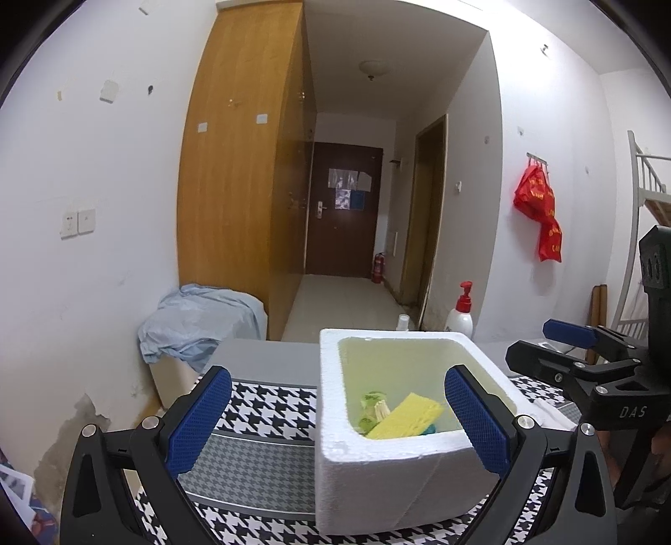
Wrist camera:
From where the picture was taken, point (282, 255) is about 181 cm away.
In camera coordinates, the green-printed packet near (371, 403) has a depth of 28 cm.
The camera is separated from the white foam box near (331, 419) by 16 cm.
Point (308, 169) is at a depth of 323 cm.
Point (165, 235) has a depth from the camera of 117 cm.
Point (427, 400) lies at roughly 22 cm from the camera.
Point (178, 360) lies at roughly 96 cm from the camera.
